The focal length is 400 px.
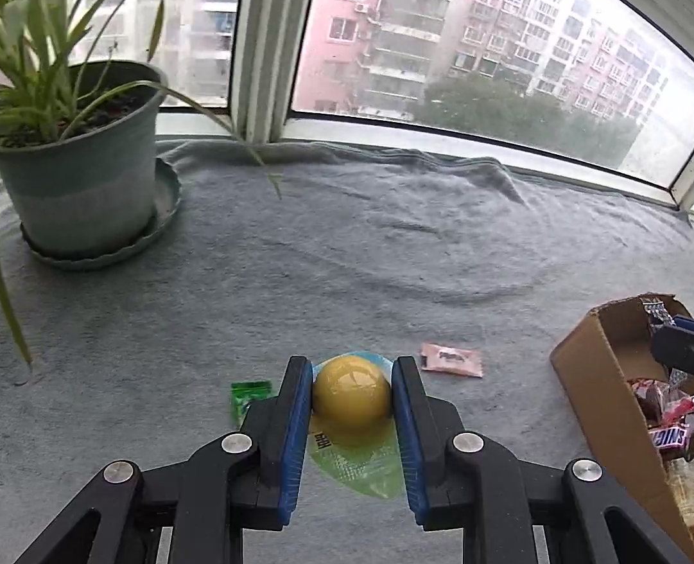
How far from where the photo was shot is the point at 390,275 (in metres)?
0.324

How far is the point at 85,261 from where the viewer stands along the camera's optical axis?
0.807 ft

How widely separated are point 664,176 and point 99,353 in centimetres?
100.1

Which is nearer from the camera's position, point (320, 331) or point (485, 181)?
point (320, 331)

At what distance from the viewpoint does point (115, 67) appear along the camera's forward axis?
0.835 ft

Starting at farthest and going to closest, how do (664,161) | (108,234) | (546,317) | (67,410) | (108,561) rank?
(664,161)
(546,317)
(108,234)
(67,410)
(108,561)

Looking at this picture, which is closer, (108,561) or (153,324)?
(108,561)

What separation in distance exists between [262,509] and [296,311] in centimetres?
21.8

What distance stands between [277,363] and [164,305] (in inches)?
3.58

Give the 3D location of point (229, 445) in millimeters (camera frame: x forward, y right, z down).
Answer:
(78, -25, 36)

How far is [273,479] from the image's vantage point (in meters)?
0.073

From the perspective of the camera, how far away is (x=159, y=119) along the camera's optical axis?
37.9 centimetres

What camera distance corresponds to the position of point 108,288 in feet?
0.832

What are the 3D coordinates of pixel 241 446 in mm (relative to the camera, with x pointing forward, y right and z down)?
(77, -23, 35)

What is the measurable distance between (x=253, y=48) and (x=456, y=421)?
1.202ft

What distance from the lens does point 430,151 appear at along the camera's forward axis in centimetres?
46.4

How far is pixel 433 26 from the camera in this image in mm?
375

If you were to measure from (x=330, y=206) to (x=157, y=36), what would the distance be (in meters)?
0.221

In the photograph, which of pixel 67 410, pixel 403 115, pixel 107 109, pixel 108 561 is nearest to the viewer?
pixel 108 561

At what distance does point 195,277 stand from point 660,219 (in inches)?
31.51

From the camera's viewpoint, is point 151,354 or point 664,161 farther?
point 664,161

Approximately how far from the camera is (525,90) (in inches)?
18.06

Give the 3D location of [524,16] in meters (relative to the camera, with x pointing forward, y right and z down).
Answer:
(0.370, 0.220, -0.327)
